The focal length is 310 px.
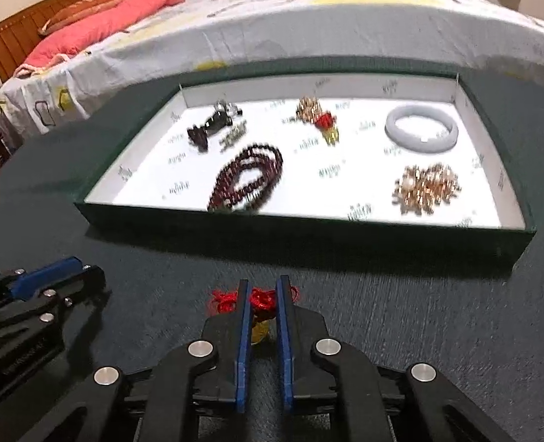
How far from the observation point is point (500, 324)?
4.96 inches

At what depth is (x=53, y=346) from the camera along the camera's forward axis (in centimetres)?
10.8

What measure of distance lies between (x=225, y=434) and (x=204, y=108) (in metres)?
0.34

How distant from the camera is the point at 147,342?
162 millimetres

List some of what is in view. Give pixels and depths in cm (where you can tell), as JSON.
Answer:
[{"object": "tray", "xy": [310, 227], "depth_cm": 16.0}, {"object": "red knotted cord charm", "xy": [260, 298]}]

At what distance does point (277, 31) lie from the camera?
1.528 feet

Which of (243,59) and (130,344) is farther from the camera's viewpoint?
(243,59)

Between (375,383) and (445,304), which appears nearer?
(375,383)

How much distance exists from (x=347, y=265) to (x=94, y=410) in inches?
5.88

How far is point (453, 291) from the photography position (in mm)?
148

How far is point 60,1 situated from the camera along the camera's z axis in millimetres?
1068

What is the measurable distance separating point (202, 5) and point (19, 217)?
0.97m

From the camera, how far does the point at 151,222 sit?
19.9 centimetres

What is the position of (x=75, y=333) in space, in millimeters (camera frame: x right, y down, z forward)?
(-136, 79, 171)

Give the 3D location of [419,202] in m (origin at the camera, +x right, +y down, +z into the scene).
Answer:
(0.098, -0.011, 0.187)

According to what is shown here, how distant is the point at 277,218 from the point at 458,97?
0.24 metres

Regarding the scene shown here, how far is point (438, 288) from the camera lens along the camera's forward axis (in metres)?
0.15

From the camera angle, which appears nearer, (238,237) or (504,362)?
(504,362)
